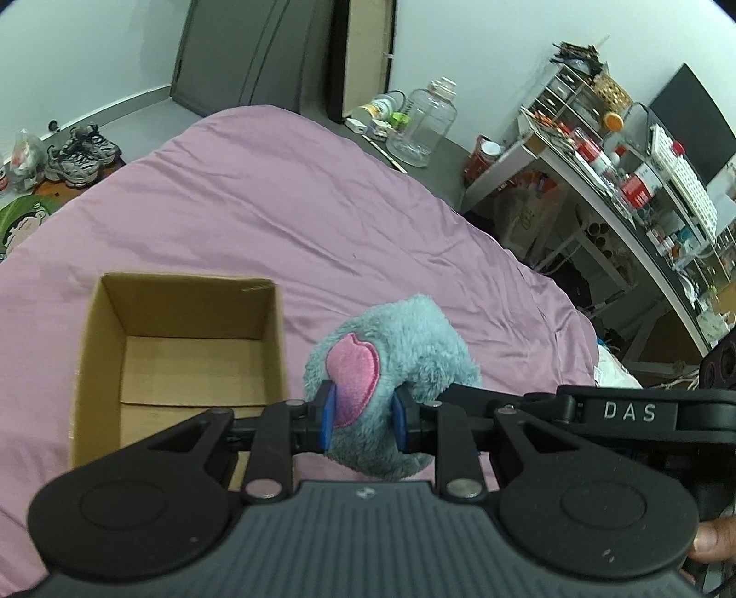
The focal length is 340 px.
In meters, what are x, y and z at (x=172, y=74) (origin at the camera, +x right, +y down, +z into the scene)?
(-0.906, -1.090, 1.142)

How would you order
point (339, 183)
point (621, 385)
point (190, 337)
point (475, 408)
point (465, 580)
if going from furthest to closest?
point (621, 385), point (339, 183), point (190, 337), point (475, 408), point (465, 580)

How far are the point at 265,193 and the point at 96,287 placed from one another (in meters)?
0.294

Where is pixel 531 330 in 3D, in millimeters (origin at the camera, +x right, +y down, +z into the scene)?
(285, 41, 540)

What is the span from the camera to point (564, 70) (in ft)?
1.979

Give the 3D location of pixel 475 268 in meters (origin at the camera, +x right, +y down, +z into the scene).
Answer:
(0.184, -0.063, 0.547)

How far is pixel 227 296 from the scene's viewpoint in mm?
263

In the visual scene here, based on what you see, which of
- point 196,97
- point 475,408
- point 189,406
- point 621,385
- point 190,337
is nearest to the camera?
point 475,408

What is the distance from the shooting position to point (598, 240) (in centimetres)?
84.2

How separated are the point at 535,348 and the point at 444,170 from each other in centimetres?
52.1

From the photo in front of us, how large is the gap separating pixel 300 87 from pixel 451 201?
1.418ft

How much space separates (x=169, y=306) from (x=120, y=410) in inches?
4.29

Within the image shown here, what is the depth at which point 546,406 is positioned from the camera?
0.106 meters

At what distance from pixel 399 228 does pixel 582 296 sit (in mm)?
850

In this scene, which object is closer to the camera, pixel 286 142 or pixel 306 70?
pixel 286 142

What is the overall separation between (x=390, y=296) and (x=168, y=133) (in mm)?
1276

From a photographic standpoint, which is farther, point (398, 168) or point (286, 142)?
point (398, 168)

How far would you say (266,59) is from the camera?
1.008 meters

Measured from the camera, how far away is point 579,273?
1.056 meters

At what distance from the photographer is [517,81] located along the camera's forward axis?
78.9 cm

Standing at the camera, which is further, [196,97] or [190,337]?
[196,97]

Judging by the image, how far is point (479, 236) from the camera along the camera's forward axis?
23.92 inches

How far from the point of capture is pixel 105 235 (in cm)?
31.1
